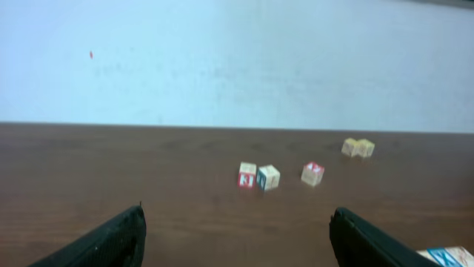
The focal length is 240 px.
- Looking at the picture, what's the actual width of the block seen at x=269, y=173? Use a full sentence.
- Width-wise, the block seen at x=269, y=173 comes in at 0.040m.
